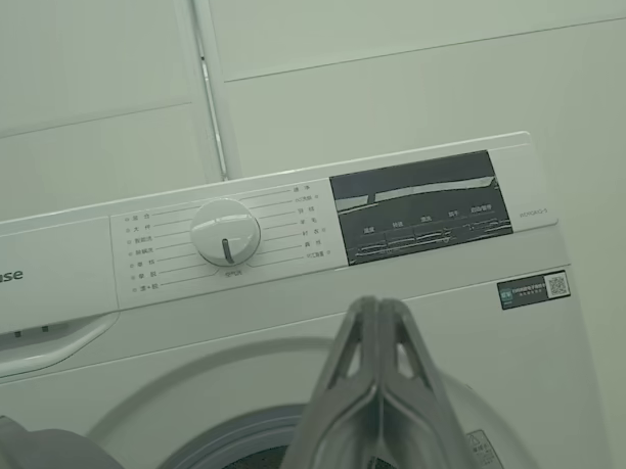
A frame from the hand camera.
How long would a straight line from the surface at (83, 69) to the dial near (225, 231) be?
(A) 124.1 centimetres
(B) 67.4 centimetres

B

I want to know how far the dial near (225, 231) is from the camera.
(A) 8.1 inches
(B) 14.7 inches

B

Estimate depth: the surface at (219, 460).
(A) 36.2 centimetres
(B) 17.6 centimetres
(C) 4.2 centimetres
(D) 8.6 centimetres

A

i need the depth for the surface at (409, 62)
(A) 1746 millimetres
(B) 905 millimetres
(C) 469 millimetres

B

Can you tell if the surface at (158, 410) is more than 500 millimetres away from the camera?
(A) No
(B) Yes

A

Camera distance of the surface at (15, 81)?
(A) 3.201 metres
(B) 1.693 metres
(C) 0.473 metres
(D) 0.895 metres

D

